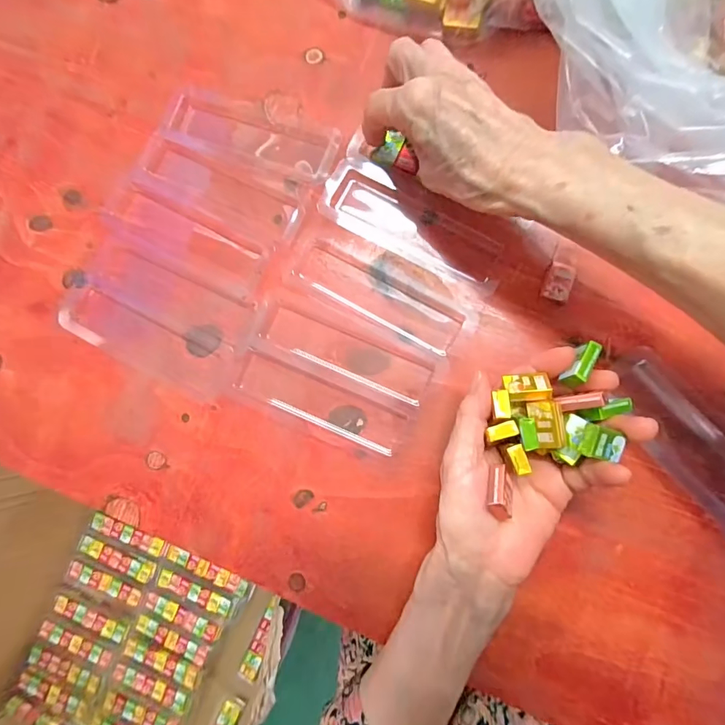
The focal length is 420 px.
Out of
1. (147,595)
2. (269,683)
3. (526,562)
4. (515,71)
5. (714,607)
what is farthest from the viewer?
(147,595)

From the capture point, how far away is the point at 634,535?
264mm

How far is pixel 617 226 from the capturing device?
0.199m

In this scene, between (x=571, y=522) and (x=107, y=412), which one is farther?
(x=107, y=412)

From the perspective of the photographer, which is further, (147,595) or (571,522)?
(147,595)

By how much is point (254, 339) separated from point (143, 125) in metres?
0.199

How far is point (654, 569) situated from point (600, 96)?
11.49 inches

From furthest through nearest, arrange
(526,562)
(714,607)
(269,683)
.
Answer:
1. (269,683)
2. (714,607)
3. (526,562)

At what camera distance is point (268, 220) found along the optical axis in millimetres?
317

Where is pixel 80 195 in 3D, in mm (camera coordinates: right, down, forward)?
(-226, -134, 340)

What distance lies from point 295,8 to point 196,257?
211 mm

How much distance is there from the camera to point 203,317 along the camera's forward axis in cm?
31.5

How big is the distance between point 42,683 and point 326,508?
0.696 m

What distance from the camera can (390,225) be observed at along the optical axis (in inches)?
12.08

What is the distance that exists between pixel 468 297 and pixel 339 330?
9.2 centimetres

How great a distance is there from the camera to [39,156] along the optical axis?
353 mm

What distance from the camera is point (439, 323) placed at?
291 millimetres

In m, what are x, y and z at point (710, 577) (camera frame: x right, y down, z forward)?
(0.214, 0.133, 0.256)

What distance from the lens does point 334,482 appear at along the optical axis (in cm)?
28.8

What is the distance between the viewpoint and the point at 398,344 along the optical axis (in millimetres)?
294

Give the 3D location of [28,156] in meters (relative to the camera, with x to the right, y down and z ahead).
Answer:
(-0.279, -0.171, 0.354)

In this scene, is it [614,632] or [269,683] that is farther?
[269,683]

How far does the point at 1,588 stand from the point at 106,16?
693mm
